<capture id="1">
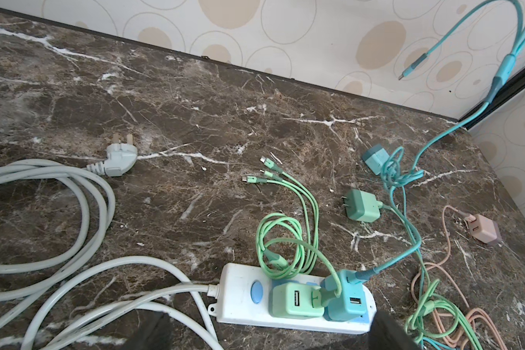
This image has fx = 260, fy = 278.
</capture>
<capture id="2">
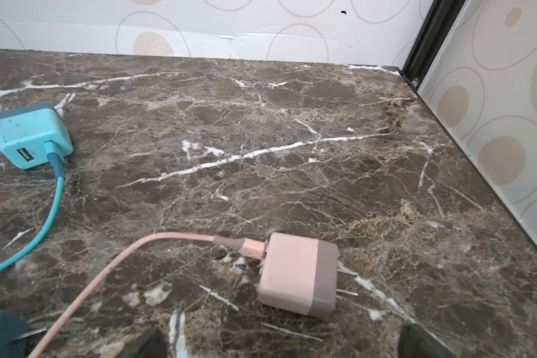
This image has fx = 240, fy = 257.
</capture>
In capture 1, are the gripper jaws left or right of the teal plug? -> Left
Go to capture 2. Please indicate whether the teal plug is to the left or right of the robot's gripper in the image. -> Left
